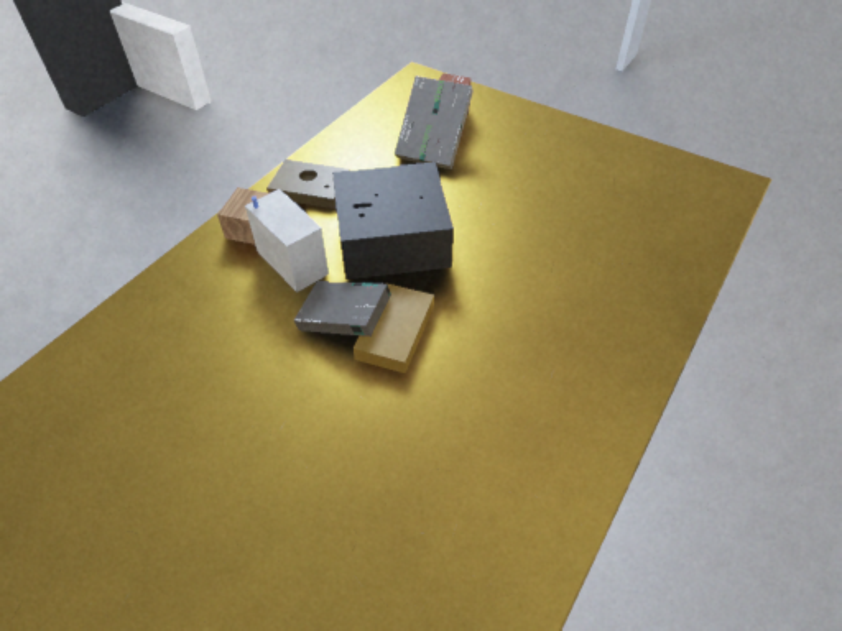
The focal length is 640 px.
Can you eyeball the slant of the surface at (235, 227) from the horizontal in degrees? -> 89 deg.
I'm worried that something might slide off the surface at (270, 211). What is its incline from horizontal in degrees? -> 0 deg.
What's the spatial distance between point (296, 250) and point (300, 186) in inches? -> 6.4 inches.
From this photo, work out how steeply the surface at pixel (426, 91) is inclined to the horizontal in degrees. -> 37 deg.
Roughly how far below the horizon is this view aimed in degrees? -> 50 deg.
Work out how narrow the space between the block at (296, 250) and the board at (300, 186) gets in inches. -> 2.3 inches.
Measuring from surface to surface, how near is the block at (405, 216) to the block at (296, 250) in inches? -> 0.6 inches.
